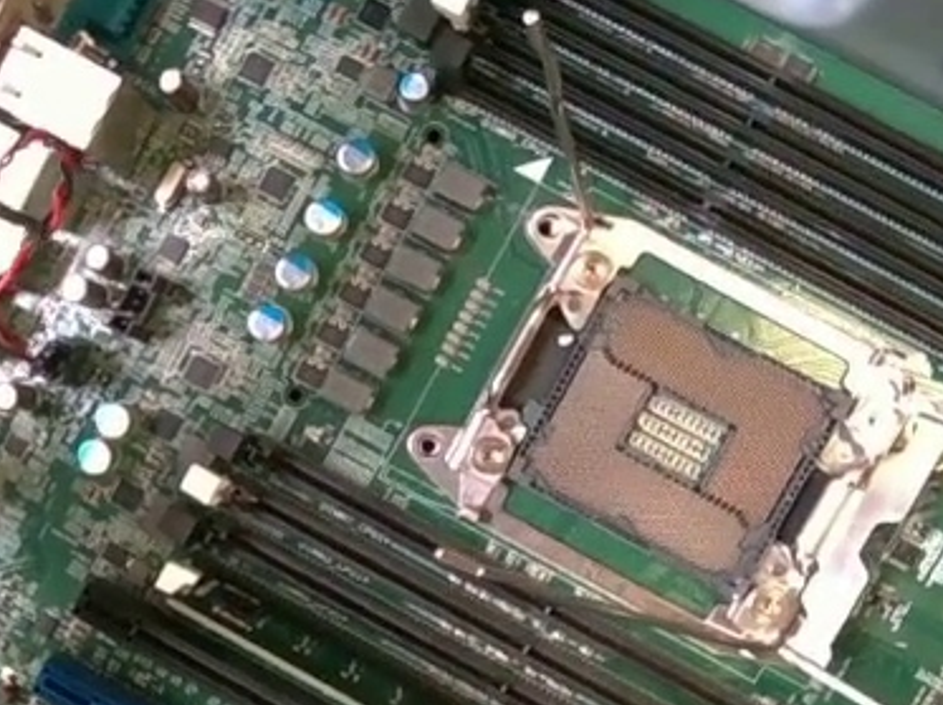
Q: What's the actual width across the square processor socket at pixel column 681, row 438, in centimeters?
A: About 5.9 cm
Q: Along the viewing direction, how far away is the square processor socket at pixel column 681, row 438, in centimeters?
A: About 22.3 cm
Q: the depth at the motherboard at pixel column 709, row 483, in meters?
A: About 0.221 m
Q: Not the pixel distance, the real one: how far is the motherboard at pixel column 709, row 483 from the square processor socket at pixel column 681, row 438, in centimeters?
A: About 1.2 cm
